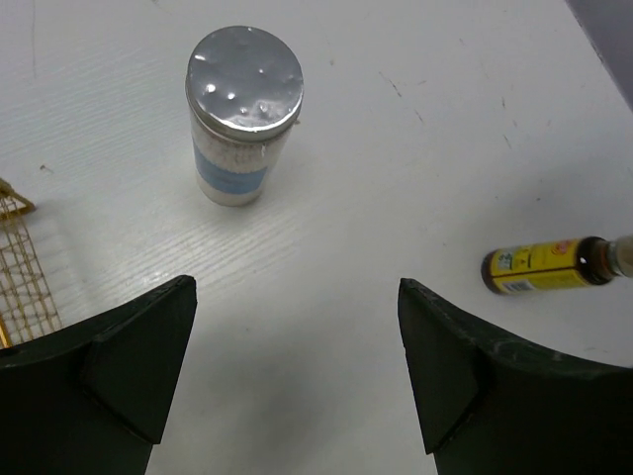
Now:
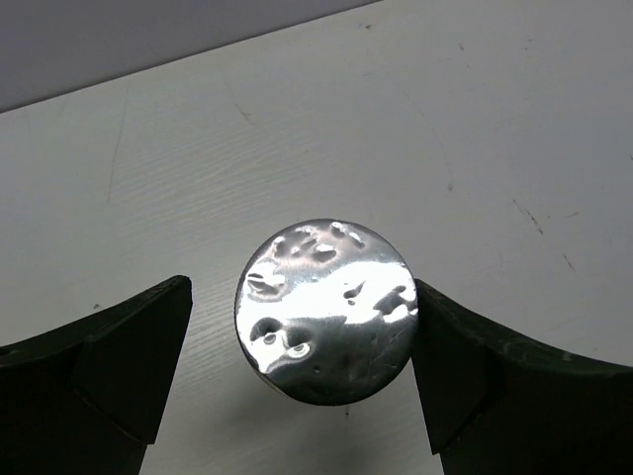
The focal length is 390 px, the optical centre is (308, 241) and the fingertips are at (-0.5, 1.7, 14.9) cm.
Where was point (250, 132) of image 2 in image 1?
[161, 15]
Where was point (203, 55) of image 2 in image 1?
out of view
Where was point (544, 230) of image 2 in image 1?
[402, 93]
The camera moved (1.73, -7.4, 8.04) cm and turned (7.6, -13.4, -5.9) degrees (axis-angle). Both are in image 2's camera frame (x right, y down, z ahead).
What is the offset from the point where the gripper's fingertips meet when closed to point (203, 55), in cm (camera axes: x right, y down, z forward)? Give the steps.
Match in image 1: out of view, so can't triangulate
Estimated depth ≈ 31.1 cm
Right of the camera = (x - centre x) · depth / focal length = (203 - 308) · 31.1 / 390 = -8.4 cm
Down from the camera = (y - centre y) · depth / focal length = (55 - 241) · 31.1 / 390 = -14.8 cm
Offset = (right, down, depth) - fingertips = (-8.4, -14.8, 31.1) - (-0.5, 1.7, 14.9) = (-7.9, -16.5, 16.2) cm
If I closed now, would that point be between the fingertips? no
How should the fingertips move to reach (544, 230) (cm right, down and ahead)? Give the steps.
Match in image 1: (402, 93)
Lens distortion: small
Corrected for the turn = (402, 93) rotated by (-7.6, 13.4, 5.9) degrees = (513, 155)
Shift in y = 155 - 230 = -75 px
Pixels from centre = 155 - 241 = -86 px
Depth = (focal length · move down - pixels from centre · move ahead) / shift = (390 · (-7.4) - (-86) · 8.04) / (-75) = (-2886 - (-691.44)) / (-75) = -2194.56 / (-75) = 29.3 cm
Right of the camera ≈ 17.9 cm
Down from the camera ≈ -0.9 cm
Offset = (right, down, depth) - fingertips = (17.9, -0.9, 29.3) - (-0.5, 1.7, 14.9) = (18.4, -2.6, 14.4) cm
If I closed now, would that point be between the fingertips? no
